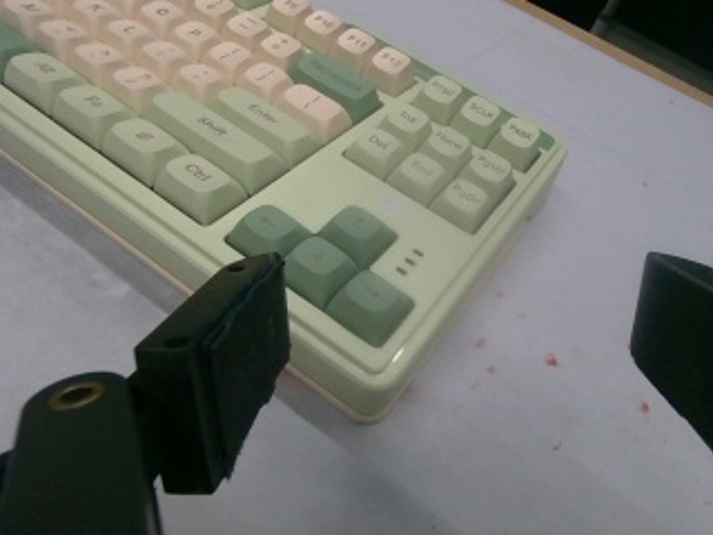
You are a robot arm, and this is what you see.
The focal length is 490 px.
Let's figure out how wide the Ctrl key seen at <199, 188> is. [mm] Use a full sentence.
The Ctrl key seen at <199, 188> has a width of 22 millimetres.
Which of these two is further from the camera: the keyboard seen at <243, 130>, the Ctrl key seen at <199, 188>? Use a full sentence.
From the camera's viewpoint, the farther of the keyboard seen at <243, 130> and the Ctrl key seen at <199, 188> is the keyboard.
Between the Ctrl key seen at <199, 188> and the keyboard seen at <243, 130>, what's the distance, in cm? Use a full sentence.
A string stretched from the Ctrl key seen at <199, 188> to the keyboard seen at <243, 130> would measure 3.6 centimetres.
